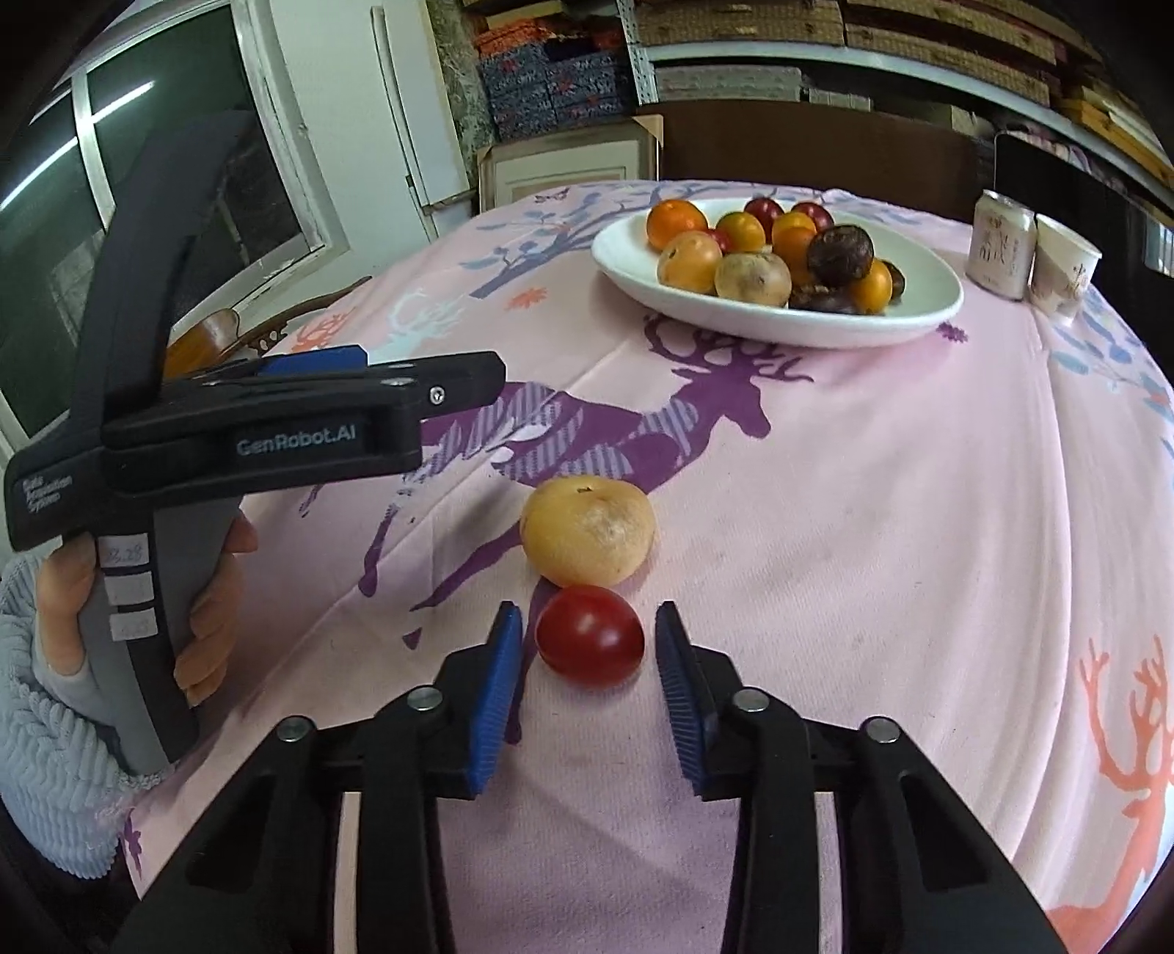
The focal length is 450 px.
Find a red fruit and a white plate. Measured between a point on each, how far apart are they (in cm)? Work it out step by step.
Red fruit: pixel (588, 634), depth ~ 11.3 cm
White plate: pixel (931, 299), depth ~ 20.8 cm
Offset across the image ~ 27.5 cm
Depth offset = 20.8 - 11.3 = 9.5 cm
Distance = sqrt(offset across the image**2 + depth offset**2) = sqrt(27.5**2 + 9.5**2) = 29.1 cm
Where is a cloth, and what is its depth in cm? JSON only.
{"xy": [927, 531], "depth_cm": 13.4}
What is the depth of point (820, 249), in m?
0.19
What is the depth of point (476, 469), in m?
0.20
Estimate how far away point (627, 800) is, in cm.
10.1
